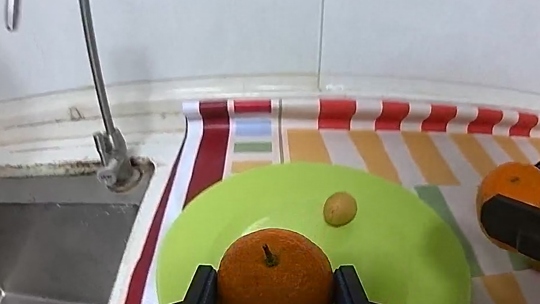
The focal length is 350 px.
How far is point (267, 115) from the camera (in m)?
0.403
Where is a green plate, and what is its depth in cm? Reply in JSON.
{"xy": [405, 254], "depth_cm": 25.5}
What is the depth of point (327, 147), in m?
0.389
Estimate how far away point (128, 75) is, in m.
0.387
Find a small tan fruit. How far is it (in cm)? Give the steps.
Pixel: (341, 205)
Endpoints: (323, 214), (356, 203)
Size in pixels = sqrt((356 - 323)^2 + (214 - 203)^2) = 35 px
Physical size: about 2.8 cm
Depth = focal length * physical size / size in pixels = 350 * 2.8 / 35 = 28.0 cm
